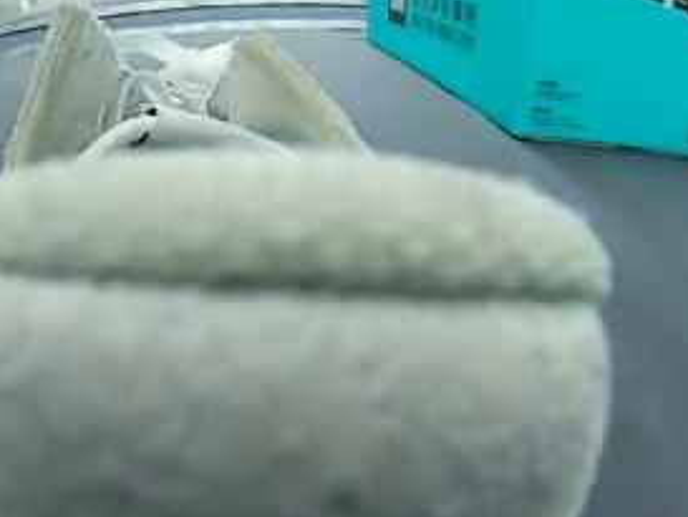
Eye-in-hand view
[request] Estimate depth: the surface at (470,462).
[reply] approximately 4.4 centimeters
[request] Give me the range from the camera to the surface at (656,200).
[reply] approximately 34.3 centimeters
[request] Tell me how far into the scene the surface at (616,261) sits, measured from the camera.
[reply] approximately 25.9 centimeters
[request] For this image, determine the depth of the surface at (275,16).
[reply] approximately 107.6 centimeters
